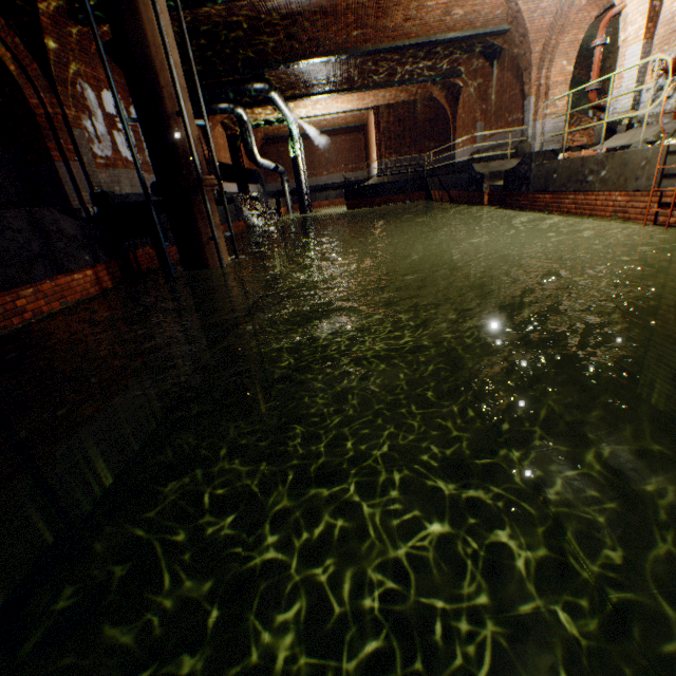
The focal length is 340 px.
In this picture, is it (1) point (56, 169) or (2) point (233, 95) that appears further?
(2) point (233, 95)

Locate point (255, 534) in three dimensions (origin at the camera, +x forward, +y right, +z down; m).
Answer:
(5.75, -1.41, 3.35)

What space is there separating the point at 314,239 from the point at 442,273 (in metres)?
10.1

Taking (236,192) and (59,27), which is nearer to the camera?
(59,27)

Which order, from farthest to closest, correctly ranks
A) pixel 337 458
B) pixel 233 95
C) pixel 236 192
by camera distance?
1. pixel 236 192
2. pixel 233 95
3. pixel 337 458

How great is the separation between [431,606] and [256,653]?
236cm

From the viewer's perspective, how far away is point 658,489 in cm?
514

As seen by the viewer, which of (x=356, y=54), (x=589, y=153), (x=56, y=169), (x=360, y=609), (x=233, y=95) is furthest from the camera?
(x=233, y=95)

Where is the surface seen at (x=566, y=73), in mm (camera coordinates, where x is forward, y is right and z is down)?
(11469, 7759, -8978)

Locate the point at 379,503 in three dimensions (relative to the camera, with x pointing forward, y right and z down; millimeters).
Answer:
(6129, 757, 2997)

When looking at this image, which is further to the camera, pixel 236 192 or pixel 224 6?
pixel 236 192

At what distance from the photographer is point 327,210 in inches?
1201

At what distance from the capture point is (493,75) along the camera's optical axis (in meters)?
15.4

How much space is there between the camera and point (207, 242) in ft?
22.5

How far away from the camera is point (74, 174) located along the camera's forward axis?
866 cm

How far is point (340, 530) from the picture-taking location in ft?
19.0

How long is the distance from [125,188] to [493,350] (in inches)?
493

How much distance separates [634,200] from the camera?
6.05m

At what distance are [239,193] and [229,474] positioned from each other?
20.1 m

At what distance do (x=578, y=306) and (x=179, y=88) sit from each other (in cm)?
924

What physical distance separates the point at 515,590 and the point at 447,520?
130cm

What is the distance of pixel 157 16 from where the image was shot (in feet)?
17.4

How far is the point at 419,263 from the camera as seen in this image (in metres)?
21.0
